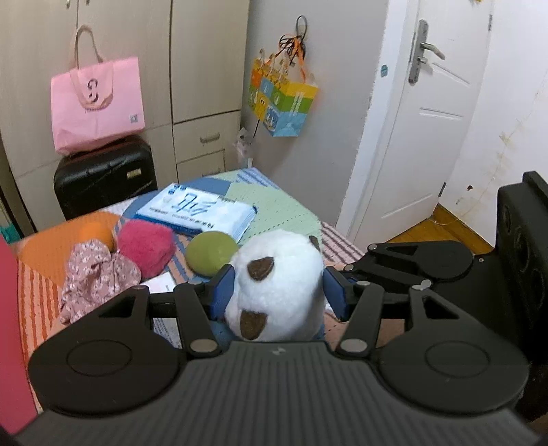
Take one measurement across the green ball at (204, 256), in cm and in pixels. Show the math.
Physical size ~ 4.6 cm
Opposite edges: (191, 270), (227, 234)
Size in the image = sqrt((227 - 191)**2 + (270 - 234)**2) = 51 px
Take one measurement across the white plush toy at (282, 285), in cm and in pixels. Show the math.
Physical size ~ 4.8 cm
Opposite edges: (234, 285), (322, 285)
Size in the image = 322 - 234 = 88 px
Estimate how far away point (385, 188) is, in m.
0.913
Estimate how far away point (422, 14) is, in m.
0.495
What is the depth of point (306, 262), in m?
0.134
